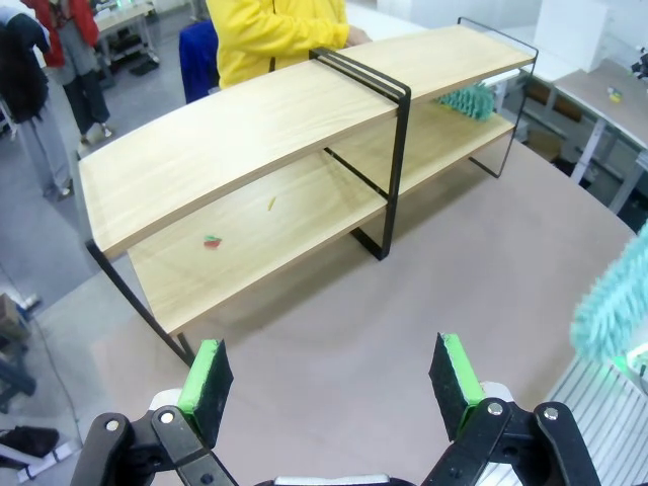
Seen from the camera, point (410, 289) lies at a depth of 26.6 inches.
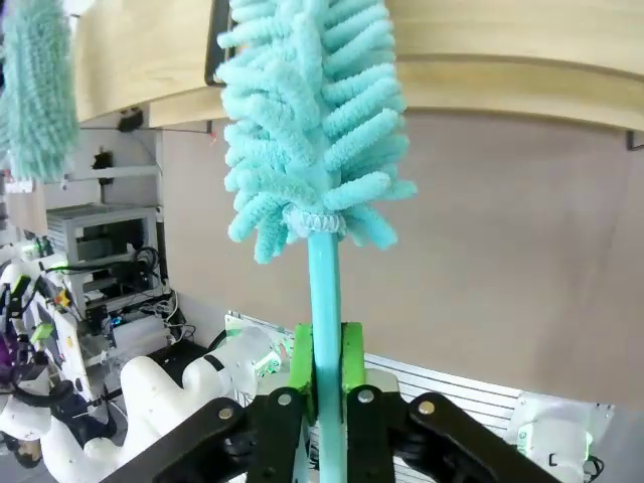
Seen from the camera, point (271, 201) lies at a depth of 4.8 inches.
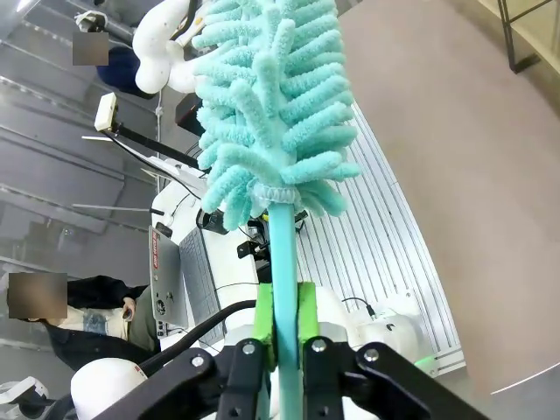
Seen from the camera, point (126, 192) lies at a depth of 131.9 inches.
